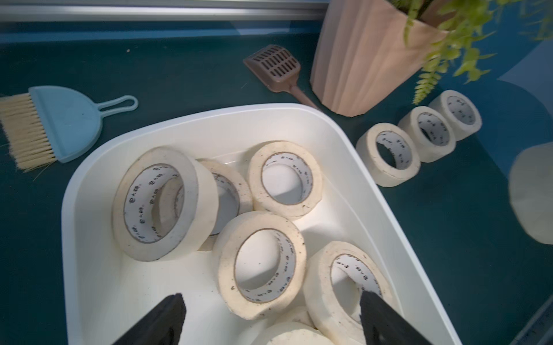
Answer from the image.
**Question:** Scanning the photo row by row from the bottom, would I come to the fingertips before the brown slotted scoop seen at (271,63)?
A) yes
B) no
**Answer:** A

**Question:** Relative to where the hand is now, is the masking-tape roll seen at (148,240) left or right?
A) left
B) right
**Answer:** A

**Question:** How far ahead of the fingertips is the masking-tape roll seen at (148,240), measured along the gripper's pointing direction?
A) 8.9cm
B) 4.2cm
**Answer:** A

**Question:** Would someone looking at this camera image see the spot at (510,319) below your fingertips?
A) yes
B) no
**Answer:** A

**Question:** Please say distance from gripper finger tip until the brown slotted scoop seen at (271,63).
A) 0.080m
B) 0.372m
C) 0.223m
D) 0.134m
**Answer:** B

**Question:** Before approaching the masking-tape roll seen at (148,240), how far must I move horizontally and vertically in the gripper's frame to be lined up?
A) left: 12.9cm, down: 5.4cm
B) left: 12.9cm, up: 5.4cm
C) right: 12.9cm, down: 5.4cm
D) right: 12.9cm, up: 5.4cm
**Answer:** A

